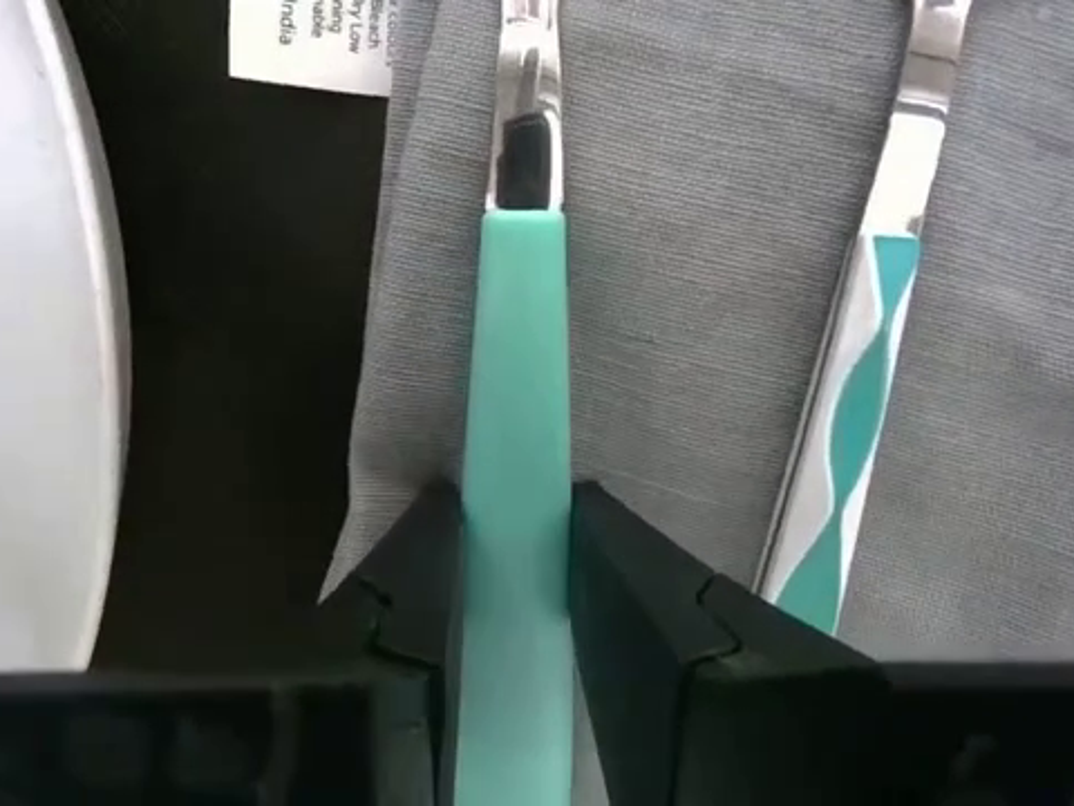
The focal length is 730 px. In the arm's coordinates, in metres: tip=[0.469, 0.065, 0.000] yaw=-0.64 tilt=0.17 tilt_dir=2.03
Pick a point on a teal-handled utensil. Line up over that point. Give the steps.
Teal-handled utensil: at (513, 451)
Where the gripper would land: (529, 523)
Gap right in the image ≈ -0.002 m
Gap up in the image ≈ 0.015 m
Image right, in the arm's axes = (cos(yaw), sin(yaw)) = (cos(-0.64), sin(-0.64)) = (0.802, -0.597)
Image up, in the arm's axes = (-sin(yaw), cos(yaw)) = (0.597, 0.802)
Move = gap right × image right + gap up × image up = -0.002 × (0.802, -0.597) + 0.015 × (0.597, 0.802) = (0.007, 0.013) m
Goal = tip + move = (0.469, 0.065) + (0.007, 0.013) = (0.476, 0.078) m
Length of the move = √(0.007² + 0.013²) = 0.015 m
Lined up before moving (within 0.02 m)? 0.015 < 0.02, so yes
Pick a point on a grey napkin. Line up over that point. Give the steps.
Grey napkin: at (1046, 336)
Where the gripper would land: (529, 523)
Gap right in the image ≈ 0.069 m
Gap up in the image ≈ 0.029 m
Image right, in the arm's axes = (cos(yaw), sin(yaw)) = (cos(-0.64), sin(-0.64)) = (0.802, -0.597)
Image up, in the arm's axes = (-sin(yaw), cos(yaw)) = (0.597, 0.802)
Move = gap right × image right + gap up × image up = 0.069 × (0.802, -0.597) + 0.029 × (0.597, 0.802) = (0.073, -0.018) m
Goal = tip + move = (0.469, 0.065) + (0.073, -0.018) = (0.542, 0.047) m
Length of the move = √(0.073² + (-0.018)²) = 0.075 m
Lined up before moving (within 0.02 m)? 0.075 ≥ 0.02, so no
